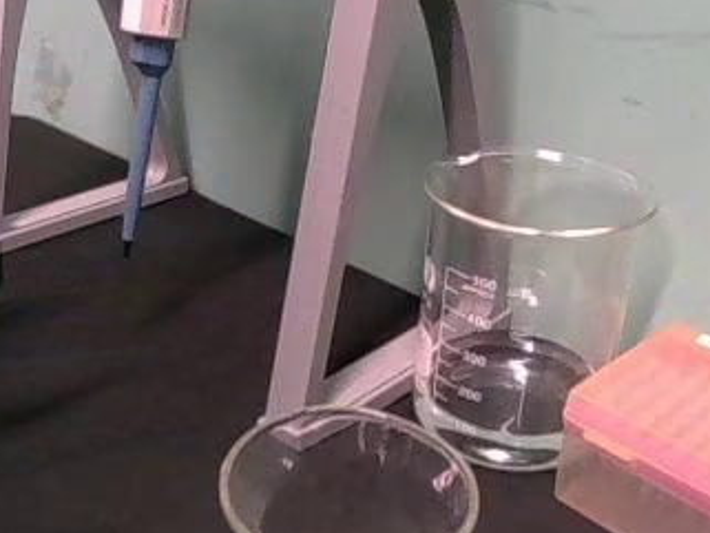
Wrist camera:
**Question:** Is pixel (346, 71) farther from the camera than pixel (147, 368), or is it the other way around?
**Answer:** Pixel (147, 368)

**Question:** Is pixel (571, 191) farther from the camera than pixel (578, 288), or is it the other way around?
**Answer:** Pixel (571, 191)

**Question:** Tell me if pixel (357, 116) is beyond 14 centimetres from the camera. Write 1 for yes and 0 for no.
**Answer:** 1

**Question:** Depth of pixel (644, 452) from the viewer? Round it. Don't use digits.
**Answer:** Thirty-three centimetres

**Question:** Does pixel (357, 56) lie beyond 13 centimetres of the camera? Write 1 for yes and 0 for no.
**Answer:** 1

